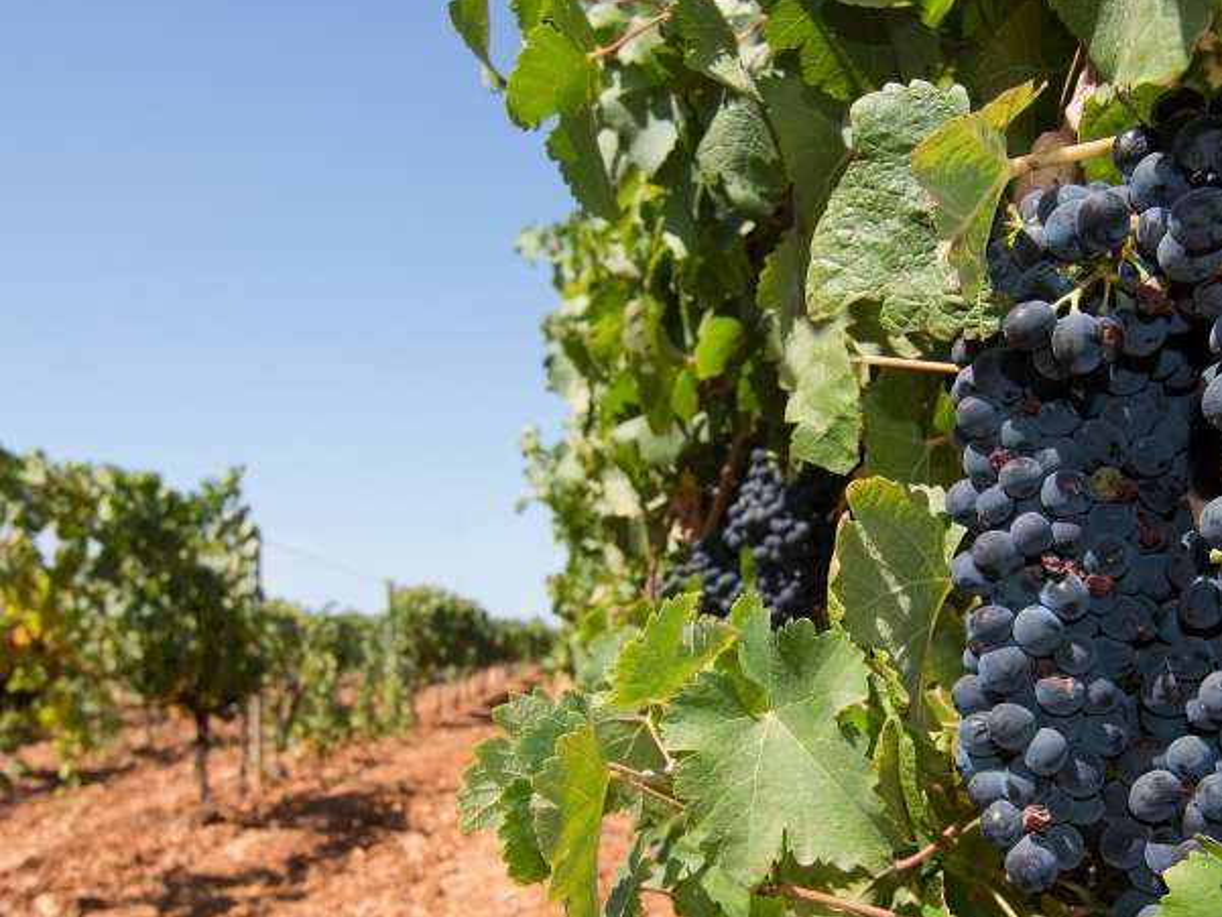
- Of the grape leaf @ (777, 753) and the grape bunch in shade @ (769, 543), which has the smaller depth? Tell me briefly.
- The grape leaf is the nearer one.
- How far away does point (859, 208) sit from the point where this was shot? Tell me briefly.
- Close to 0.815 m.
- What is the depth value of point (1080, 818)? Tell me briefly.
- That's 0.774 m.
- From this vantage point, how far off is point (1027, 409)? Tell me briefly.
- Somewhere near 0.781 m.
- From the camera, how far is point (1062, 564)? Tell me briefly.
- Close to 0.772 m.
